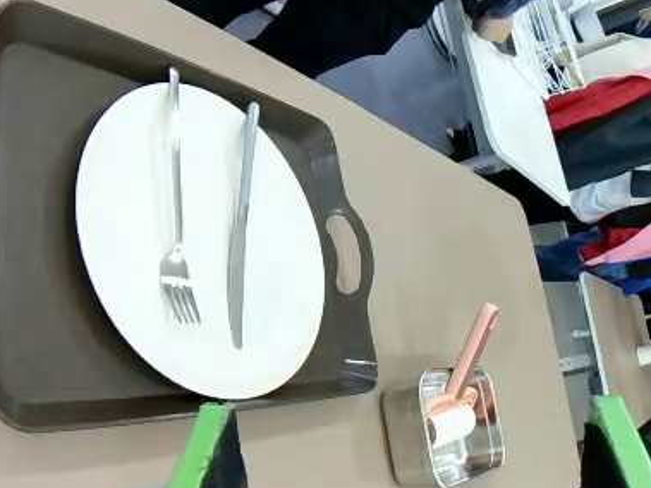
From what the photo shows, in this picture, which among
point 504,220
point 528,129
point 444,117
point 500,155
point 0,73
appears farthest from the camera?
point 444,117

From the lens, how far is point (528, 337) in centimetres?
103.8

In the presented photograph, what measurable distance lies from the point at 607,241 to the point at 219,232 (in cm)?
180.8

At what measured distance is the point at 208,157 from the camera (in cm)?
51.4

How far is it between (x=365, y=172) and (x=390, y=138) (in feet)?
0.350

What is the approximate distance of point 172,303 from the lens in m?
0.446

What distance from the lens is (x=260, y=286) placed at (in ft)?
1.718

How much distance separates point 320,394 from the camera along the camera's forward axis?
52.9 centimetres

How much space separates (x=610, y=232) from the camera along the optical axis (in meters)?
1.995

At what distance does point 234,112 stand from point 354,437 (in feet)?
1.058

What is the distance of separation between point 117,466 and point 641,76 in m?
1.975

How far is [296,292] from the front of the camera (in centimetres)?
55.0

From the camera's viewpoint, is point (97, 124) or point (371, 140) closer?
point (97, 124)

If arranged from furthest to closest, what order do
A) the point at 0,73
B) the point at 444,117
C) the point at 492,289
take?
the point at 444,117 > the point at 492,289 > the point at 0,73

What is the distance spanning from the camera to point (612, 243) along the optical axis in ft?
6.435

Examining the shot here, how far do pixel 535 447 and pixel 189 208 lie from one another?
718mm

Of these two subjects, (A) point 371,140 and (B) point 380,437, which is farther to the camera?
(A) point 371,140

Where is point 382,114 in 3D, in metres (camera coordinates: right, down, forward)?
(0.241, -0.566, 2.675)

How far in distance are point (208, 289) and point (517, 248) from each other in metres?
0.797

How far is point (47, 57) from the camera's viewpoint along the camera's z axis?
16.45 inches

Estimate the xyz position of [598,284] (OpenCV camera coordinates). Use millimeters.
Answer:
(997, 150, 2134)

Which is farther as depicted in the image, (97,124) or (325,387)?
(325,387)

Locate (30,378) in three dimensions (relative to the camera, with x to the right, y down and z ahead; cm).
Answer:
(-18.2, 8.1, 34.7)
